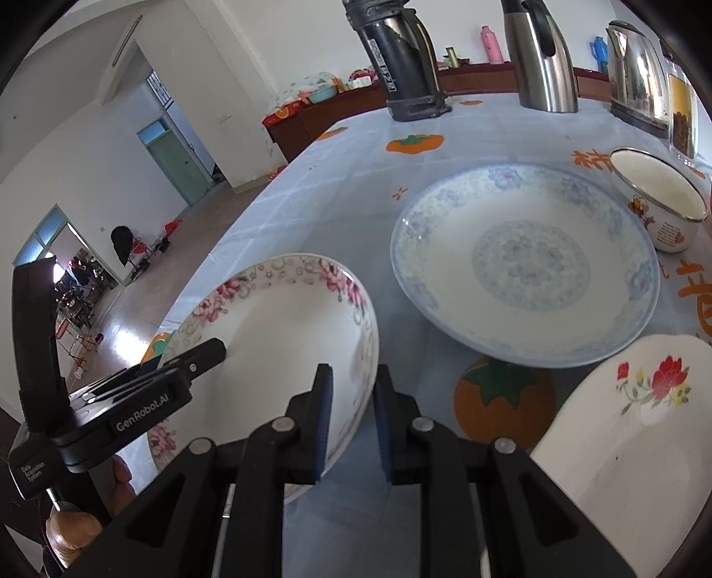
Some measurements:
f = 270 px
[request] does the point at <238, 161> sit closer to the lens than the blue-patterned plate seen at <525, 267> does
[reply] No
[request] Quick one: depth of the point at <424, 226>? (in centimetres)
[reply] 17.8 cm
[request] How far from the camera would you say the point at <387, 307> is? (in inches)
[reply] 6.9 in
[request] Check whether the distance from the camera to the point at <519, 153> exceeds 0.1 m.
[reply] Yes
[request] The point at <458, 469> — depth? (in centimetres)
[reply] 5.7 cm
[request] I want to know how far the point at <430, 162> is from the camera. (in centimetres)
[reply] 28.3 cm
